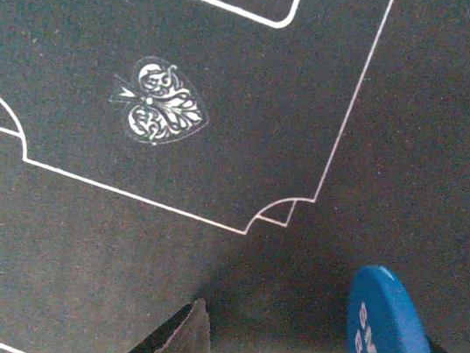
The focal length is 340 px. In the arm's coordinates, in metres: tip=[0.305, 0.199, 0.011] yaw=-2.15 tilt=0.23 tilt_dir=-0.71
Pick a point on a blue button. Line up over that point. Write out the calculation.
Blue button: at (385, 349)
Where the gripper would land: (286, 320)
Error right in the image ≈ 0.018 m
Error up in the image ≈ 0.011 m (measured parallel to the ground, though from here the point appears below the landing spot)
Image right, in the arm's axes = (cos(yaw), sin(yaw)) = (cos(-2.15), sin(-2.15)) = (-0.547, -0.837)
Image up, in the arm's axes = (-sin(yaw), cos(yaw)) = (0.837, -0.547)
Move = error right * image right + error up * image up = 0.018 * (-0.547, -0.837) + 0.011 * (0.837, -0.547) = (-0.001, -0.021) m
Goal = tip + move = (0.305, 0.199) + (-0.001, -0.021) = (0.304, 0.178) m
Distance to move = sqrt((-0.001)^2 + (-0.021)^2) = 0.021 m
Lined up before moving (within 0.02 m)? 0.021 >= 0.02, so no
